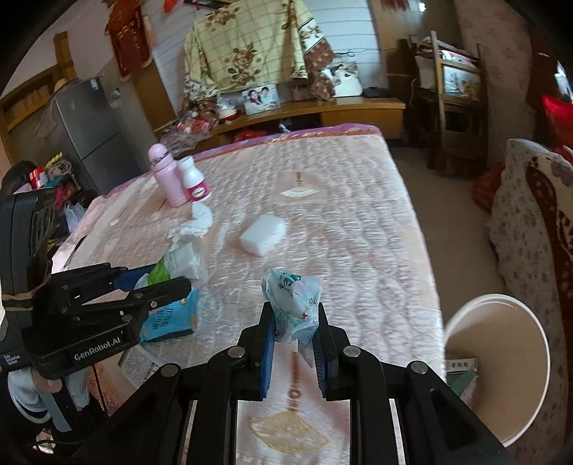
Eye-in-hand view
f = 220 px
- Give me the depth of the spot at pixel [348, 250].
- approx. 11.2in
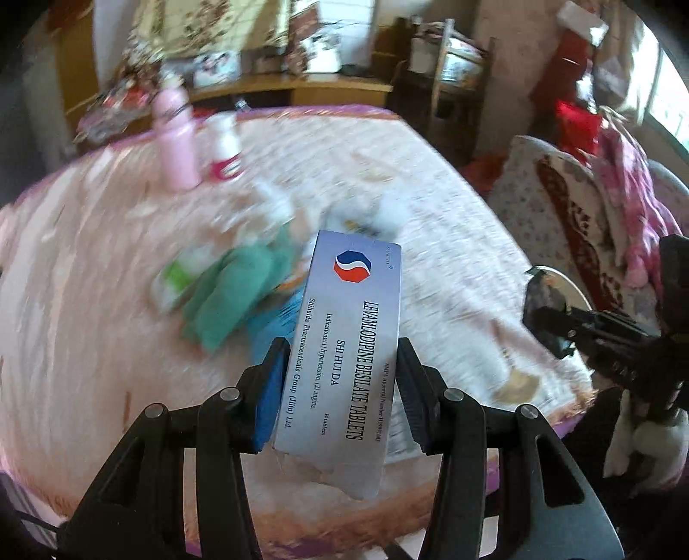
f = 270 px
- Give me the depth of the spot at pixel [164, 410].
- approx. 2.5in
